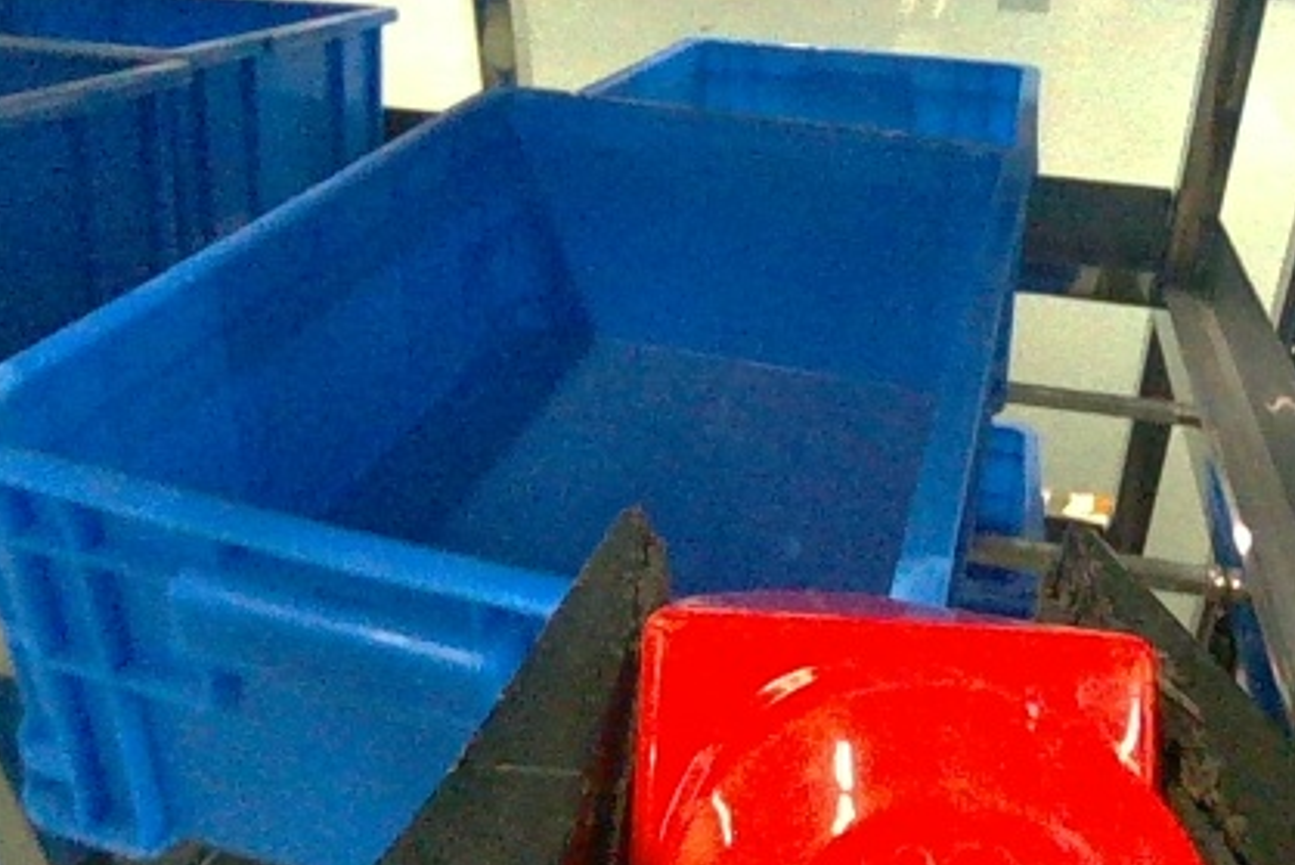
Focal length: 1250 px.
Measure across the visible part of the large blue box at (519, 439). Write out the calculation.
True size ≈ 45.9 cm
Opposite edges: (20, 670), (1024, 207)
Size in pixels = sqrt((1024 - 20)^2 + (670 - 207)^2) = 1106 px
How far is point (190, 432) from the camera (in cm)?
50.4
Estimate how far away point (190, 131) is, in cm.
94.4
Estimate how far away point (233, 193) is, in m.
1.032
